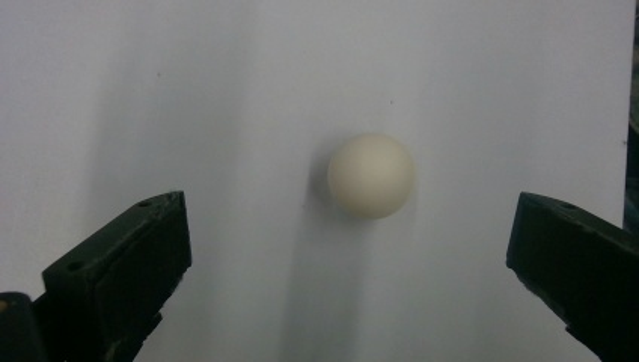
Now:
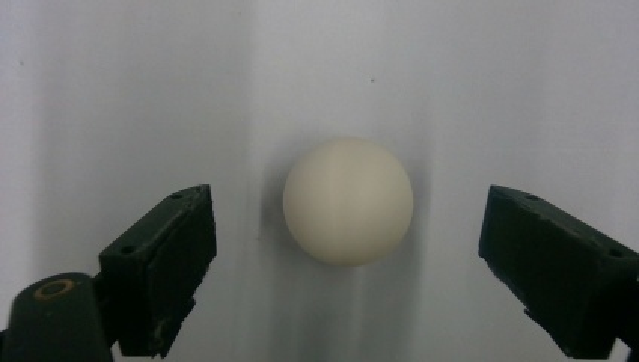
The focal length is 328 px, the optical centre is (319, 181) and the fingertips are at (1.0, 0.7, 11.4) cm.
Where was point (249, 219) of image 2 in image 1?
[297, 191]
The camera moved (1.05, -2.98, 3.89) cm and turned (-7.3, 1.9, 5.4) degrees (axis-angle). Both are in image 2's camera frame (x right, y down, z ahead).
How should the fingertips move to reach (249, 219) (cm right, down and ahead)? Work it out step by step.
In image 1: (297, 191)
Lens distortion: small
With the camera's turn undone = (297, 191) rotated by (7.3, -1.9, -5.4) degrees = (285, 152)
Disparity in y = 152 - 219 = -67 px
Pixels from centre = 152 - 181 = -29 px
Depth = (focal length × move down - pixels from centre × move ahead) / disparity = (328 × (-2.98) - (-29) × 3.89) / (-67) = (-977.44 - (-112.81)) / (-67) = -864.63 / (-67) = 12.9 cm
Right of the camera = (x - centre x) × depth / focal length = (249 - 319) × 12.9 / 328 = -2.8 cm
Down from the camera = (y - centre y) × depth / focal length = (219 - 181) × 12.9 / 328 = 1.5 cm
Offset = (right, down, depth) - fingertips = (-2.8, 1.5, 12.9) - (1.0, 0.7, 11.4) = (-3.8, 0.8, 1.5) cm
Between the fingers? maybe
